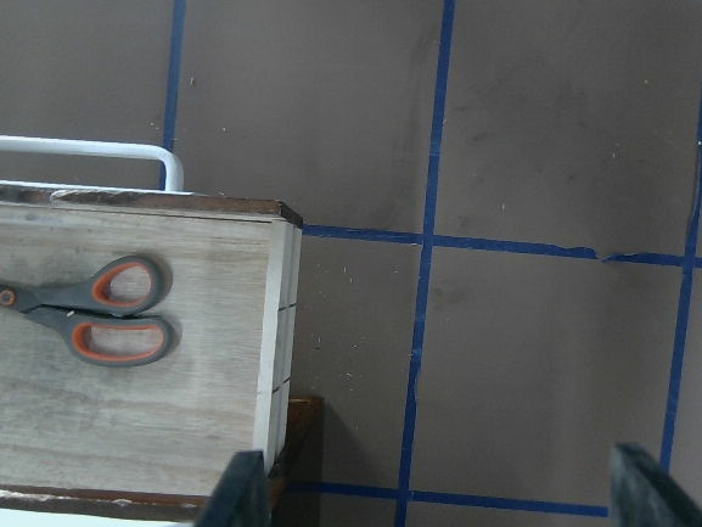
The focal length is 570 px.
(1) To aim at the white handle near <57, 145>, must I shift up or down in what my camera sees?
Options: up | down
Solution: up
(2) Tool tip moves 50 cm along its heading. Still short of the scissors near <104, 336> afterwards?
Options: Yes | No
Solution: No
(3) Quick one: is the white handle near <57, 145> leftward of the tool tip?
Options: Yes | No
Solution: Yes
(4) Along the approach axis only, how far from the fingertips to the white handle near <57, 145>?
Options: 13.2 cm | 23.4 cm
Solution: 23.4 cm
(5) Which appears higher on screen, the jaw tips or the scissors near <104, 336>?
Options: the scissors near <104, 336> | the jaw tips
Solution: the scissors near <104, 336>
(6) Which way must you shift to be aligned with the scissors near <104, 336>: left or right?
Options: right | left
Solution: left
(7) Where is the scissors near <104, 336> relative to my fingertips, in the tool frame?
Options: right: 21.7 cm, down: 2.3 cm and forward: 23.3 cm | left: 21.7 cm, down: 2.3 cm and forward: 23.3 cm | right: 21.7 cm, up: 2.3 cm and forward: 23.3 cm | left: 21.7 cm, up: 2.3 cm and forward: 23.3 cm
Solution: left: 21.7 cm, down: 2.3 cm and forward: 23.3 cm
